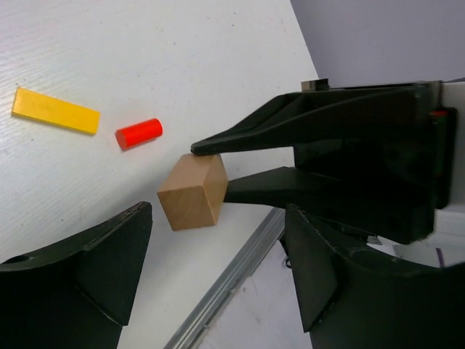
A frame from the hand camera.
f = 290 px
To end up at the wood block seen at (191,195), should the small yellow block seen at (33,105) be nudged left or right?
A) right
B) left
Answer: A) right
Judging by the image, which way, down or up, should the small yellow block seen at (33,105) go to reach the wood block seen at (191,195)?
A) up
B) down
Answer: B) down
Compared with the small yellow block seen at (33,105), is the wood block seen at (191,195) farther from the camera or closer to it?
A) farther
B) closer
Answer: B) closer
